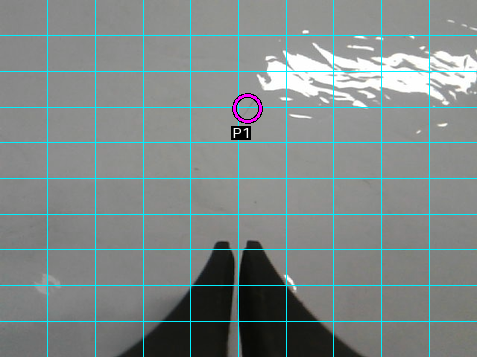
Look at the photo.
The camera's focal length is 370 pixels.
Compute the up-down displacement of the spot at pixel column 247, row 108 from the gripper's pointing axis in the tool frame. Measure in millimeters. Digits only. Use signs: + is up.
36
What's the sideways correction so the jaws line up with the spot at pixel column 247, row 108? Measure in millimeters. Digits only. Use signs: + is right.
6
